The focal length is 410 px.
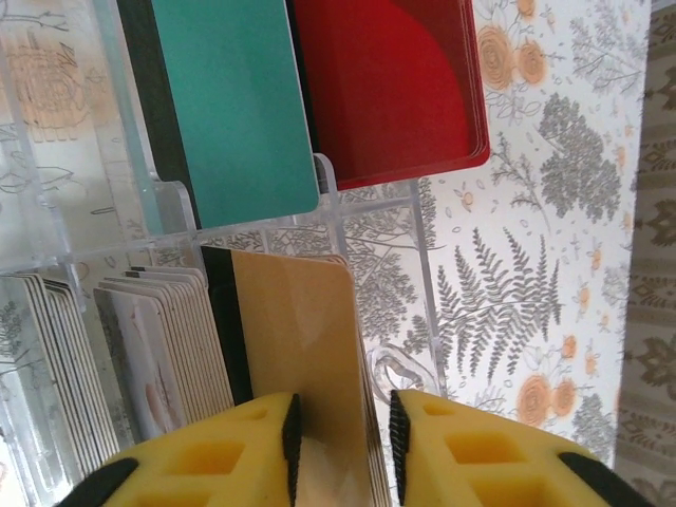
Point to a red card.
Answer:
[381,85]

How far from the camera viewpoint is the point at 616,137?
13.85 inches

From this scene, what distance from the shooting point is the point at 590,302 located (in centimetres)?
33.5

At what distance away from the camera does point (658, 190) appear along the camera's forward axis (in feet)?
1.383

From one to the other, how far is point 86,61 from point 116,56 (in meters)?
0.010

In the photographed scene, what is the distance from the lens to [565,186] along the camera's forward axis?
31.0 centimetres

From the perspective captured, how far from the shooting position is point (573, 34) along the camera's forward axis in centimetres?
31.0

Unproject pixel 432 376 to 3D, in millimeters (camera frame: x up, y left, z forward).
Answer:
(-72, -53, 239)

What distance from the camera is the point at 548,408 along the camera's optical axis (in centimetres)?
30.7

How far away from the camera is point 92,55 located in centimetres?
14.3

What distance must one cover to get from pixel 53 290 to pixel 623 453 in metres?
0.515

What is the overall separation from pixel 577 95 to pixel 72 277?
351 mm

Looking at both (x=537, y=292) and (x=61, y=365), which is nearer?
(x=61, y=365)

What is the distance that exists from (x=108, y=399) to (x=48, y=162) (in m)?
0.085

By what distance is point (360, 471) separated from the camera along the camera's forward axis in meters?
0.084

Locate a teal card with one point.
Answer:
(227, 106)

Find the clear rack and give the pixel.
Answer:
(370,212)

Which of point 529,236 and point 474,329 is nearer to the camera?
point 474,329

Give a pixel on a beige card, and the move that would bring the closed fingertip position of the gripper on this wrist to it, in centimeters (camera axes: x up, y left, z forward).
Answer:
[296, 326], offset (2.0, 1.1, -0.4)

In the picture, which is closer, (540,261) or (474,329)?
(474,329)

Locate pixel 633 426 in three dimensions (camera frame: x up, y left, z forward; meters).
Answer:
(-0.176, -0.297, 0.414)
